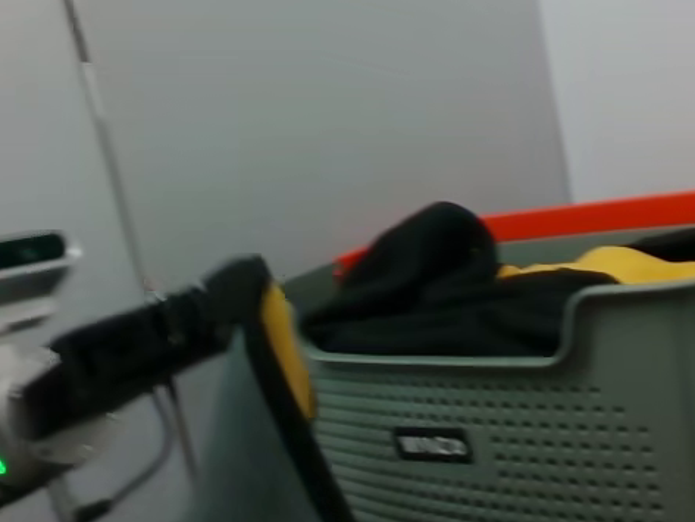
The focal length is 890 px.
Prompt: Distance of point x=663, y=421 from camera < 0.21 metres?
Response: no

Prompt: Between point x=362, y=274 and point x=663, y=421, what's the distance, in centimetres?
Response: about 23 centimetres

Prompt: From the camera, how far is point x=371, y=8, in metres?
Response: about 0.77 metres

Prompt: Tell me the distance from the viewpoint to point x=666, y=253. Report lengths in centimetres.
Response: about 60 centimetres

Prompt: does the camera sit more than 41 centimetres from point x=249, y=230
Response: yes

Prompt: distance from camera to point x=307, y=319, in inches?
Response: about 23 inches

